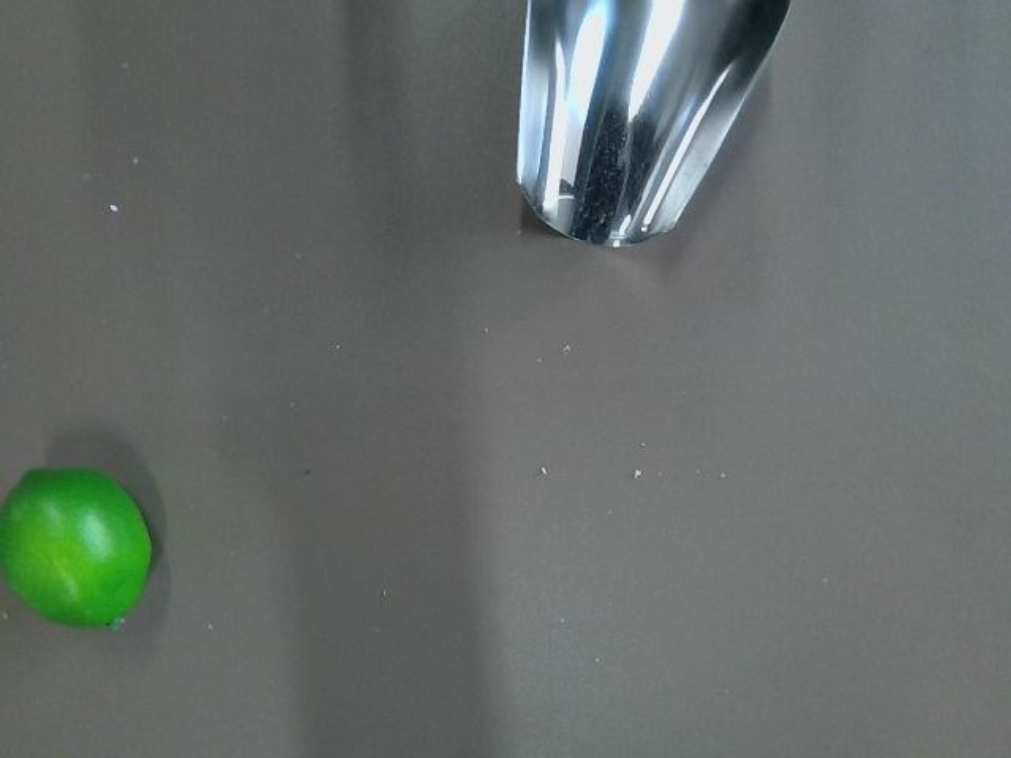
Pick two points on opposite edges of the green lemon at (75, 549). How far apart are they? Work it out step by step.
Actual size ~ 6.3 cm
Endpoints: (75, 469), (75, 624)
Size in the image = 624 - 469 = 155 px
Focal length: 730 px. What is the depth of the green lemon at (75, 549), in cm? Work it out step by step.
Depth = focal length * actual size / size in the image = 730 * 6.3 / 155 = 29.7 cm
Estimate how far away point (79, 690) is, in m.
0.343
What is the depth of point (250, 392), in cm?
32.8
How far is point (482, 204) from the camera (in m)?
0.316
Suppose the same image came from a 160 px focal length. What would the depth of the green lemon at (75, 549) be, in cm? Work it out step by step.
Depth = focal length * actual size / size in the image = 160 * 6.3 / 155 = 6.5 cm
